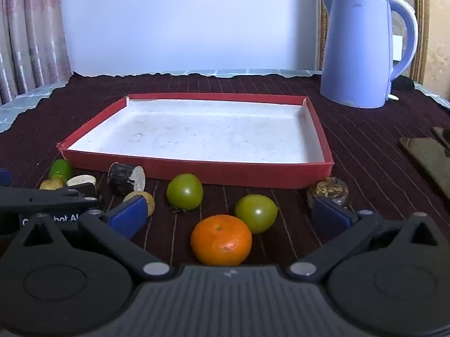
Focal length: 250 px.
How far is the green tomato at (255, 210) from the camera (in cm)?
20.0
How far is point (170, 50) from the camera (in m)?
0.983
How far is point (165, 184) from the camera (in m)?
0.258
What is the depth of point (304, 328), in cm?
3.7
